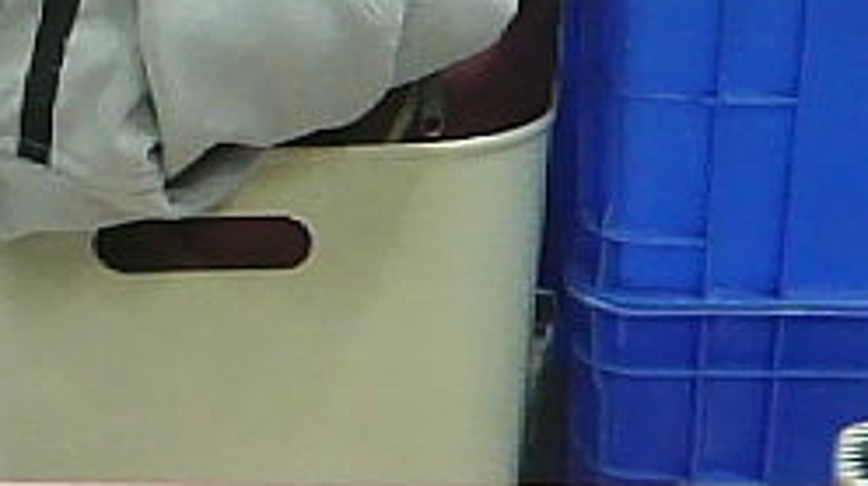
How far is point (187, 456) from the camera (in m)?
0.655
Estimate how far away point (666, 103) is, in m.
0.615
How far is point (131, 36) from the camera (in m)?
0.491
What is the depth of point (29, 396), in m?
0.636
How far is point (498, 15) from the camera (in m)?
0.541
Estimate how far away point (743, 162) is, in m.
0.624
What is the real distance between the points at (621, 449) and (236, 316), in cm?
16.3
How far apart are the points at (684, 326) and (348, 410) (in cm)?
13.1
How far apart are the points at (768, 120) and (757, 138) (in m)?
0.008
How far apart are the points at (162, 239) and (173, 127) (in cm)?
12.9
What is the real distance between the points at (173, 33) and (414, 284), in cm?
16.6
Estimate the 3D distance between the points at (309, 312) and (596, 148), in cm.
12.5
